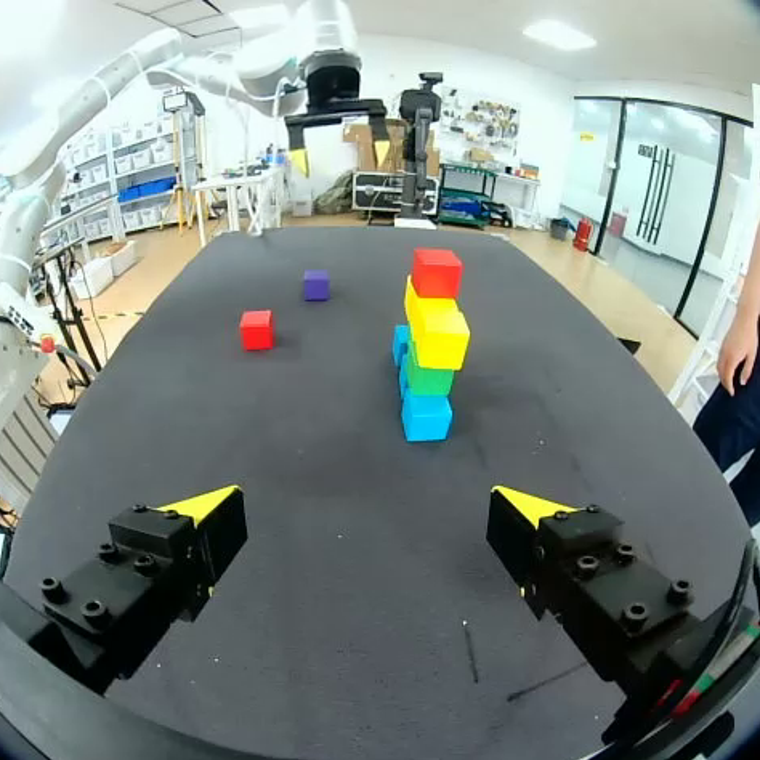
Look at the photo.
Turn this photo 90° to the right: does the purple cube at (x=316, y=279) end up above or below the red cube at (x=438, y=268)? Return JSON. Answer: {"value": "above"}
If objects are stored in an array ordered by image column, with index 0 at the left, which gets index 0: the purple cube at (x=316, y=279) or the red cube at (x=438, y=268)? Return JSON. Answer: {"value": "the purple cube"}
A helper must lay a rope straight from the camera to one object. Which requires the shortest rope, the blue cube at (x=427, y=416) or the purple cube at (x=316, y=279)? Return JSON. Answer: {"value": "the blue cube"}
